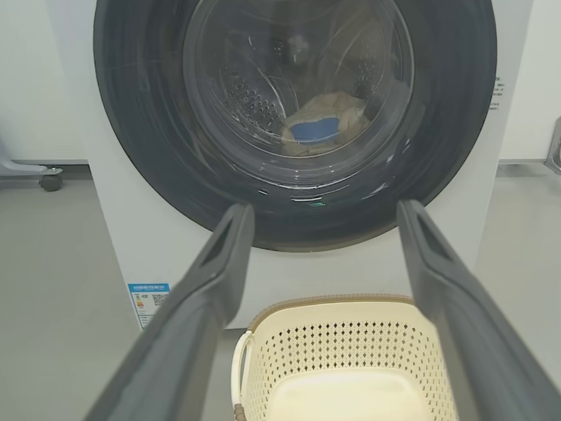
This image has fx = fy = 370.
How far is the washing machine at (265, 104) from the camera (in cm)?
48.3
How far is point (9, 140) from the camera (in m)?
1.12
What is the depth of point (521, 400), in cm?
5.3
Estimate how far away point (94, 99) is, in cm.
45.6
